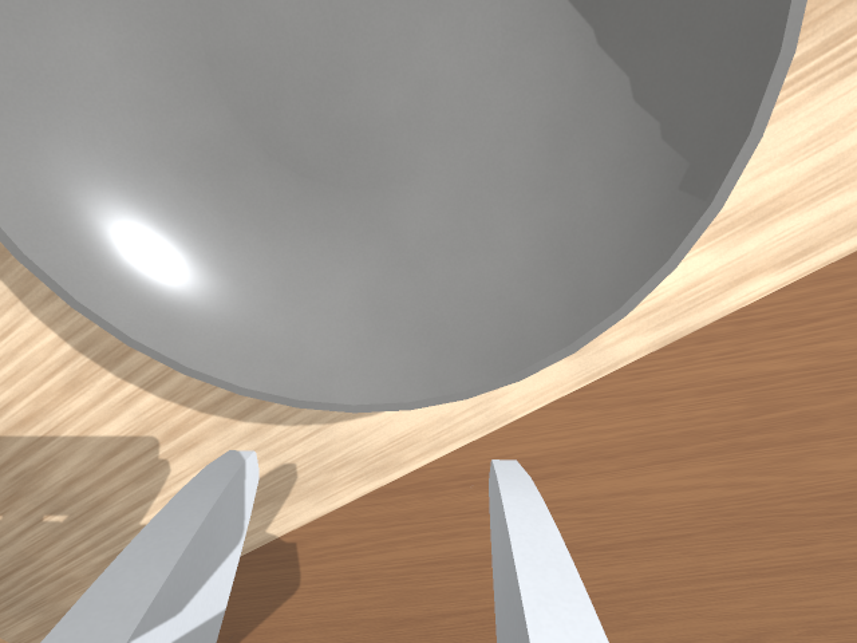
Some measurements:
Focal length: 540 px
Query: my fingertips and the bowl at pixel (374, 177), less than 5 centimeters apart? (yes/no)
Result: No.
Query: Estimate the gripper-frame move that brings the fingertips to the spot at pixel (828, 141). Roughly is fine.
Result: 12 centimeters to the right; 5 centimeters up; 8 centimeters forward.
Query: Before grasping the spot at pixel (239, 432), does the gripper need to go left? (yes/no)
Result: Yes.
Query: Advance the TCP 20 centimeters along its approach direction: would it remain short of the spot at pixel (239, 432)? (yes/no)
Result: No.
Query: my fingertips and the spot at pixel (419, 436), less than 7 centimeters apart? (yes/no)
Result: No.
